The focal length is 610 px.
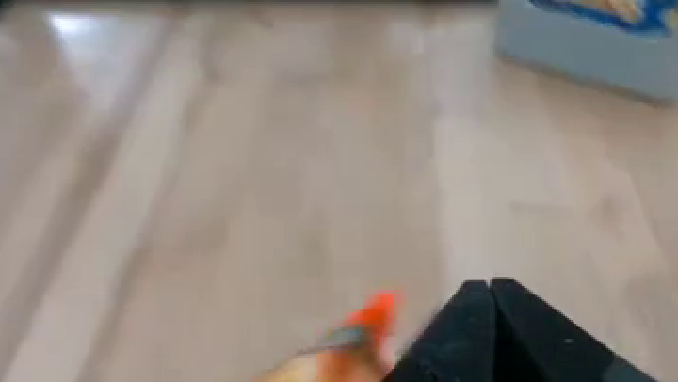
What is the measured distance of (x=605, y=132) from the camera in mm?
459

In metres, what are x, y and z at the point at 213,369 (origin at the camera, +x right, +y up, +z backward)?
(-0.064, -0.095, -0.333)

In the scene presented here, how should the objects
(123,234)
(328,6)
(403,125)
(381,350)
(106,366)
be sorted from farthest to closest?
(328,6)
(403,125)
(123,234)
(106,366)
(381,350)

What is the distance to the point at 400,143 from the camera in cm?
46.2

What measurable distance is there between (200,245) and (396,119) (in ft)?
0.599

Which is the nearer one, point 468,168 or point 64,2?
point 468,168

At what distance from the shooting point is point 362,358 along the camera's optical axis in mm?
207

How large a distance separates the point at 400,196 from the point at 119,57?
1.015ft

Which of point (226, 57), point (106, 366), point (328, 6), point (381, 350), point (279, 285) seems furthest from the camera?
point (328, 6)

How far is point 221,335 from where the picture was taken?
13.72 inches

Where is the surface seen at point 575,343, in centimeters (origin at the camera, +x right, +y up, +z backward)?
(3.0, -2.0, -7.4)

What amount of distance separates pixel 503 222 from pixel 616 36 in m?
0.196

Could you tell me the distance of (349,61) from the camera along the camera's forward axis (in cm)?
55.6

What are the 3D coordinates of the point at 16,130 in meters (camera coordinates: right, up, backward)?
(-0.243, 0.046, -0.504)

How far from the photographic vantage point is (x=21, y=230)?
0.422 metres

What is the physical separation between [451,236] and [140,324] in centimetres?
19.1

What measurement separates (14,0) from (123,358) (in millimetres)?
481

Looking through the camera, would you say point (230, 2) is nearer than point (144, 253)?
No

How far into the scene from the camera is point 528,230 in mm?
389

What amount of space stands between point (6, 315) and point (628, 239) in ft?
1.230

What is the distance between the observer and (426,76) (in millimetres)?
531

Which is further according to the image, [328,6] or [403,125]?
[328,6]

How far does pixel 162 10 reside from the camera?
2.105ft
